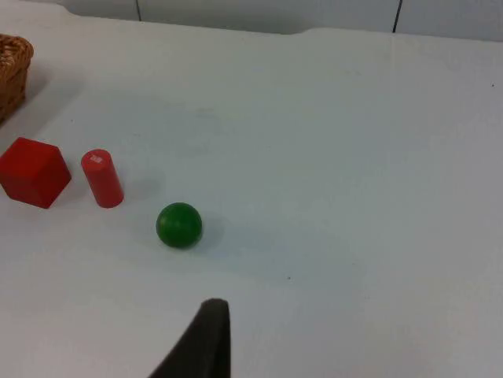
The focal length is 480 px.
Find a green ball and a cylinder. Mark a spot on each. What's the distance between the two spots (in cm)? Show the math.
Green ball: pixel (179, 224), depth ~ 44.7 cm
Cylinder: pixel (102, 179), depth ~ 47.2 cm
Gap across the image ~ 9.0 cm
Depth gap = 47.2 - 44.7 = 2.5 cm
Total distance = sqrt(gap across the image**2 + depth gap**2) = sqrt(9.0**2 + 2.5**2) = 9.3 cm
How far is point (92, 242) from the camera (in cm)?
47.8
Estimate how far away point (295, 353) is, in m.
0.40
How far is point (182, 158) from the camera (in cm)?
55.4
